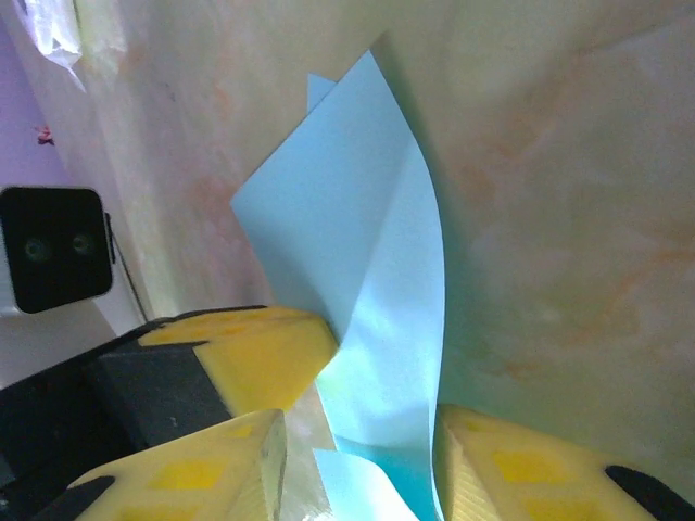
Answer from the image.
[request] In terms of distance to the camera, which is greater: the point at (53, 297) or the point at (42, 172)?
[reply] point at (42, 172)
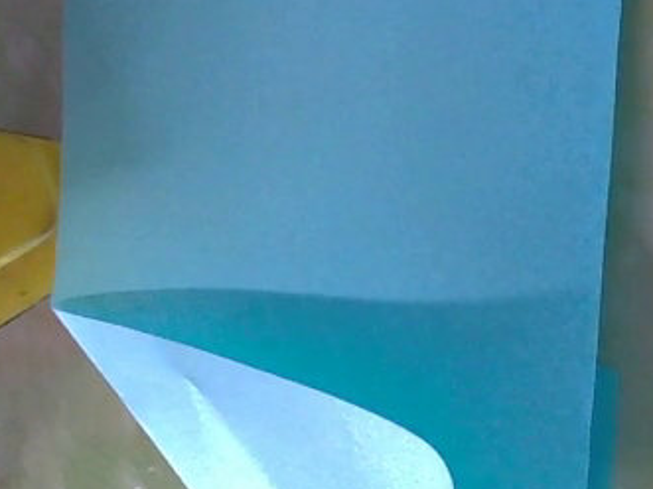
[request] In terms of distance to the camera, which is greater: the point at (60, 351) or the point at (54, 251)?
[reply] point at (60, 351)
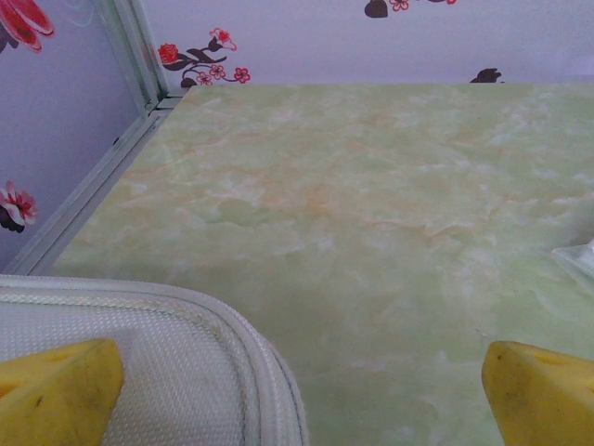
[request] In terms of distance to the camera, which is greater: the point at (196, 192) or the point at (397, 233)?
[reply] point at (196, 192)
